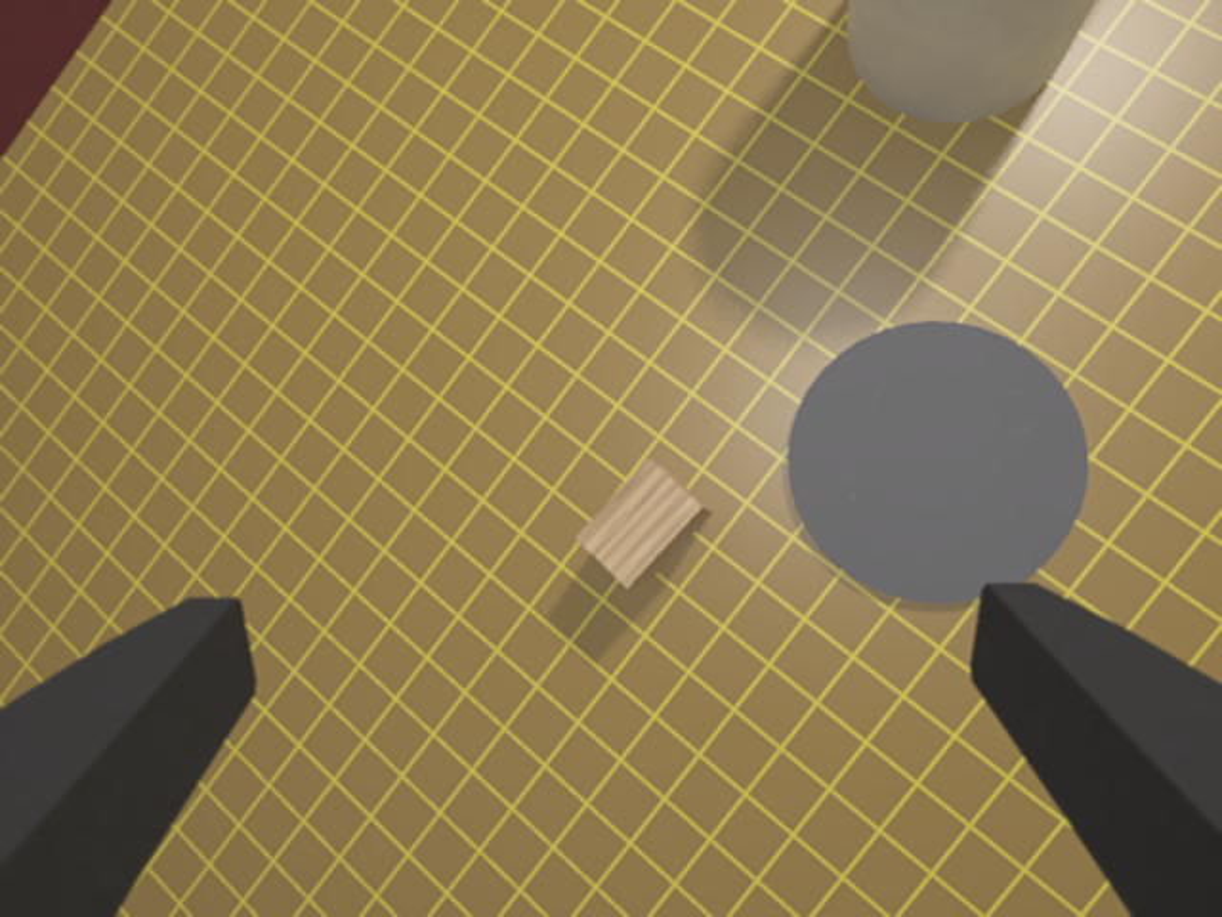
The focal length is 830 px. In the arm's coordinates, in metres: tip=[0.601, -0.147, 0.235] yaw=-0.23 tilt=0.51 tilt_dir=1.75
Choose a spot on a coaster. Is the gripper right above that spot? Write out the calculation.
Coaster: pixel (938, 461)
Spot straight below the gripper: (719, 587)
Error right in the picture: about 0.076 m
Error up in the picture: about 0.041 m
Picture right, in the arm's axes = (cos(yaw), sin(yaw)) = (cos(-0.23), sin(-0.23)) = (0.974, -0.228)
Picture up, in the arm's axes = (-sin(yaw), cos(yaw)) = (0.228, 0.974)
Move = error right * picture right + error up * picture up = 0.076 * (0.974, -0.228) + 0.041 * (0.228, 0.974) = (0.083, 0.023) m
Goal = tip + move = (0.601, -0.147) + (0.083, 0.023) = (0.684, -0.124) m
Length of the move = sqrt(0.083^2 + 0.023^2) = 0.086 m
Lined up (within 0.02 m)? 0.086 >= 0.02, so no
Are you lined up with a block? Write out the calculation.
Block: pixel (644, 524)
Spot straight below the gripper: (719, 587)
Error right in the picture: about -0.019 m
Error up in the picture: about 0.021 m
Picture right, in the arm's axes = (cos(yaw), sin(yaw)) = (cos(-0.23), sin(-0.23)) = (0.974, -0.228)
Picture up, in the arm's axes = (-sin(yaw), cos(yaw)) = (0.228, 0.974)
Move = error right * picture right + error up * picture up = -0.019 * (0.974, -0.228) + 0.021 * (0.228, 0.974) = (-0.014, 0.025) m
Goal = tip + move = (0.601, -0.147) + (-0.014, 0.025) = (0.587, -0.122) m
Length of the move = sqrt((-0.014)^2 + 0.025^2) = 0.029 m
Lined up (within 0.02 m)? 0.029 >= 0.02, so no
